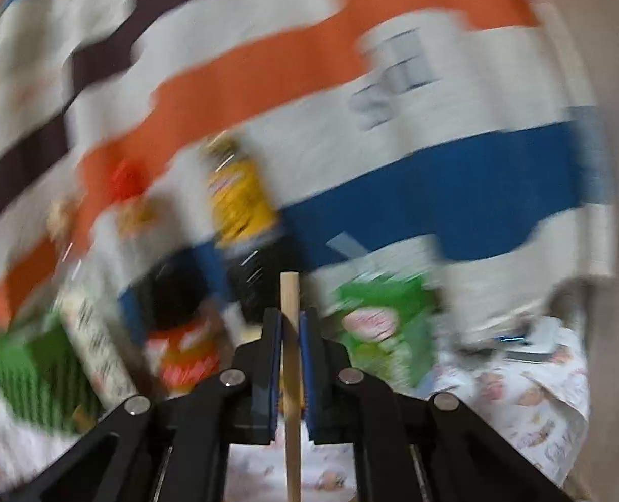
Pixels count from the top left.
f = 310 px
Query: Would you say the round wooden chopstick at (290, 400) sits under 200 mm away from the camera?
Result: Yes
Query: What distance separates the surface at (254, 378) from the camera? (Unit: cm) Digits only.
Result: 8.1
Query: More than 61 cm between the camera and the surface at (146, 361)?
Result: No
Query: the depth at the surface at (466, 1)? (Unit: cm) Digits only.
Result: 14.1
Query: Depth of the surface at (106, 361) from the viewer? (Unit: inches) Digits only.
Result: 10.2
